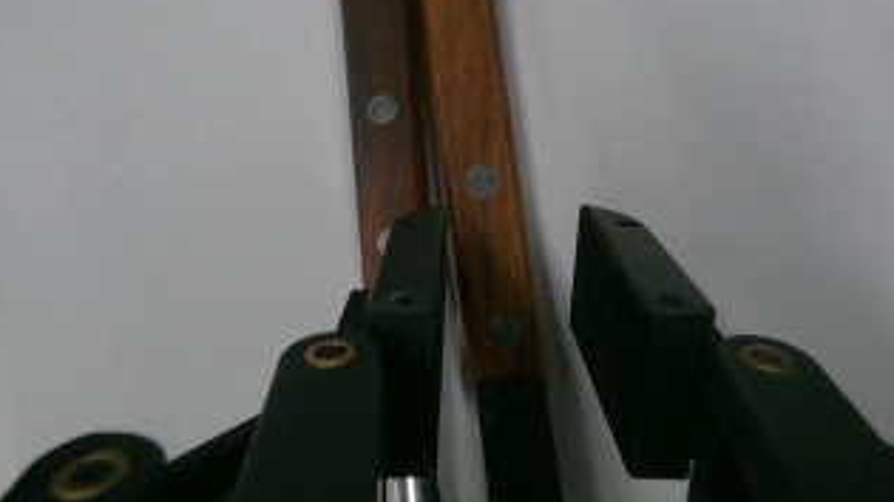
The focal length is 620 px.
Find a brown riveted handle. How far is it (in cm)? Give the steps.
Pixel: (469, 103)
Edges: (440, 152), (511, 142)
Size in pixels = sqrt((511 - 440)^2 + (152 - 142)^2) = 72 px
Physical size: about 1.1 cm
Distance from the camera = focal length * physical size / size in pixels = 620 * 1.1 / 72 = 9.5 cm
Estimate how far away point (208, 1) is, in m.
0.138
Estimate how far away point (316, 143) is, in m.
0.127
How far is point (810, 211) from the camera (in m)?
0.115
